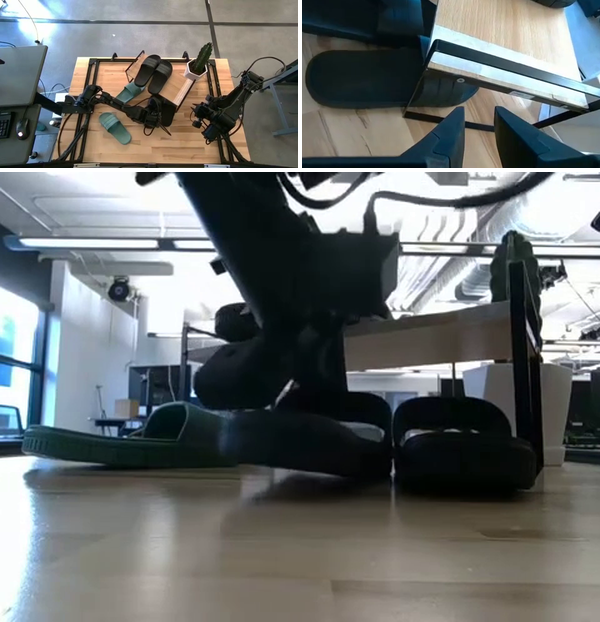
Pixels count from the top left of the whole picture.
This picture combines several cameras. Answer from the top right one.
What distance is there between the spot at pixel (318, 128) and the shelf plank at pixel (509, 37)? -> around 26.8 cm
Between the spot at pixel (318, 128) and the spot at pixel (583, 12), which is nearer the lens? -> the spot at pixel (318, 128)
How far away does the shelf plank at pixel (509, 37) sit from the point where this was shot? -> around 25.0 cm
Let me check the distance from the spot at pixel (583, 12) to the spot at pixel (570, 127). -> around 268.3 cm
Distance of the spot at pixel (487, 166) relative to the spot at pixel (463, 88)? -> around 12.9 cm
